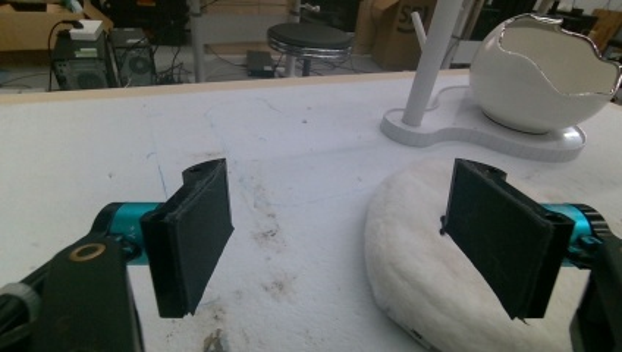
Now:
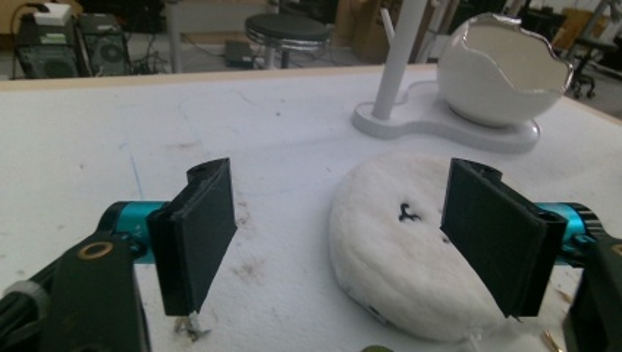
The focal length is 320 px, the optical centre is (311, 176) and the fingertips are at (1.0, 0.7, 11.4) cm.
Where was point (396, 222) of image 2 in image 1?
[437, 236]
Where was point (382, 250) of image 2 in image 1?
[424, 267]
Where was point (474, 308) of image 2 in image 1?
[535, 339]
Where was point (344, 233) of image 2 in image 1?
[381, 249]
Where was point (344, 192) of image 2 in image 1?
[379, 204]
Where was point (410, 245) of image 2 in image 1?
[454, 262]
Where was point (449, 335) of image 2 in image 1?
out of view
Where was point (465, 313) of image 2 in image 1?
[524, 342]
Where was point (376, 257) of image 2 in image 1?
[419, 275]
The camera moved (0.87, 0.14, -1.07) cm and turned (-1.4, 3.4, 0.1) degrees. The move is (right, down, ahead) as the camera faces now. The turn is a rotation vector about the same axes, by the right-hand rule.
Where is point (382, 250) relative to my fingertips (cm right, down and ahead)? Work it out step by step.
Same point in image 1: (424, 267)
Lens distortion: small
With the camera's turn undone = (424, 267) rotated by (1.4, -3.4, -0.1) degrees = (403, 257)
Parallax in x = 403 - 382 = 21 px
Pixels from centre = 403 - 311 = 92 px
Depth = (focal length * move right - pixels from centre * move ahead) / parallax = (320 * 0.87 - 92 * (-1.07)) / 21 = (278.4 - (-98.44)) / 21 = 376.84 / 21 = 17.9 cm
Right of the camera = (x - centre x) * depth / focal length = (382 - 311) * 17.9 / 320 = 4.0 cm
Down from the camera = (y - centre y) * depth / focal length = (250 - 176) * 17.9 / 320 = 4.1 cm
From the fingertips = (right, down, depth) - fingertips = (4.0, 4.1, 17.9) - (1.0, 0.7, 11.4) = (3.0, 3.4, 6.5) cm
Between the fingers? no
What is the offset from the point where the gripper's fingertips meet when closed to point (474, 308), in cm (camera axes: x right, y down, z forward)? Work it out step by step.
Same point in image 1: (535, 339)
Lens distortion: small
With the camera's turn undone = (535, 339) rotated by (1.4, -3.4, -0.1) degrees = (506, 323)
Parallax in x = 506 - 474 = 32 px
Pixels from centre = 506 - 311 = 195 px
Depth = (focal length * move right - pixels from centre * move ahead) / parallax = (320 * 0.87 - 195 * (-1.07)) / 32 = (278.4 - (-208.65)) / 32 = 487.05 / 32 = 15.2 cm
Right of the camera = (x - centre x) * depth / focal length = (474 - 311) * 15.2 / 320 = 7.7 cm
Down from the camera = (y - centre y) * depth / focal length = (308 - 176) * 15.2 / 320 = 6.3 cm
From the fingertips = (right, down, depth) - fingertips = (7.7, 6.3, 15.2) - (1.0, 0.7, 11.4) = (6.7, 5.6, 3.8) cm
Between the fingers? no
